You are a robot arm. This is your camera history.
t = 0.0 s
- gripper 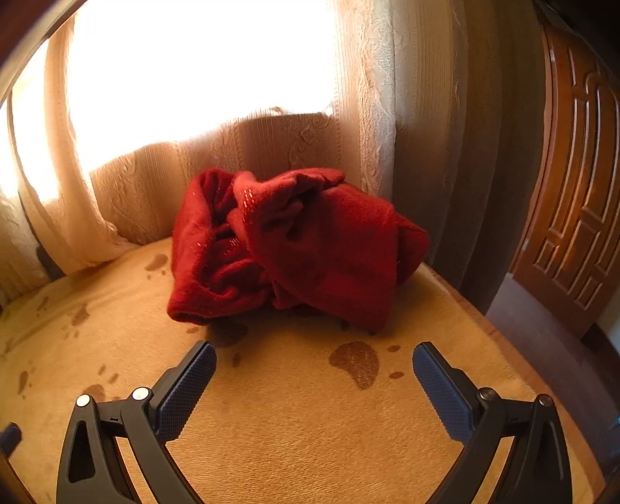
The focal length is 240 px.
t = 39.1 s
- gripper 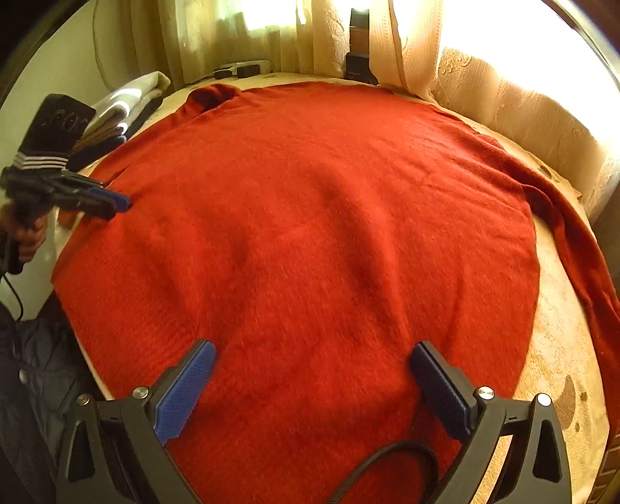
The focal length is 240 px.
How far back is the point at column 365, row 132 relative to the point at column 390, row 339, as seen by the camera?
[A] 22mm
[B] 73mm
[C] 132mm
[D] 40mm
[C] 132mm
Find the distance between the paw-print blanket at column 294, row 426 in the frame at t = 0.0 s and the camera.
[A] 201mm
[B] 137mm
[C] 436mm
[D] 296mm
[B] 137mm
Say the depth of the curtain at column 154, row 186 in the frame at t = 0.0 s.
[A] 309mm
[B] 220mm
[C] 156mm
[A] 309mm
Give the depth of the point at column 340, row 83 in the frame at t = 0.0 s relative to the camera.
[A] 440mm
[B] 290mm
[B] 290mm
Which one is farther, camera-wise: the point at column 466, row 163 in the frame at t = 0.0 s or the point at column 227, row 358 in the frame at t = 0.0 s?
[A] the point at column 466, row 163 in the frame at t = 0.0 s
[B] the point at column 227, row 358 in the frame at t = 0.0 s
[A] the point at column 466, row 163 in the frame at t = 0.0 s
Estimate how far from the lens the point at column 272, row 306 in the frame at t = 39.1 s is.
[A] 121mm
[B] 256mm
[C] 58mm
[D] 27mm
[A] 121mm
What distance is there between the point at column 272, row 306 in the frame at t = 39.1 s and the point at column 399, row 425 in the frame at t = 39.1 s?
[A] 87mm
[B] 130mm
[A] 87mm
